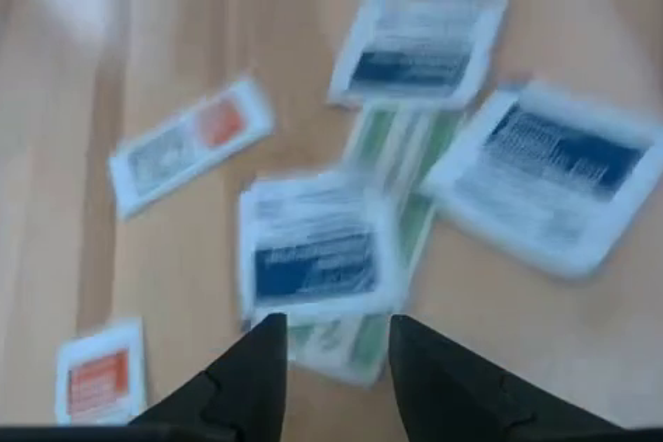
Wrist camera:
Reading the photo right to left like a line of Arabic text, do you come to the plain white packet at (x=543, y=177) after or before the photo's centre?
before
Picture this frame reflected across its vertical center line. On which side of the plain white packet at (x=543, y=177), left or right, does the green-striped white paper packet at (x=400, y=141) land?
right
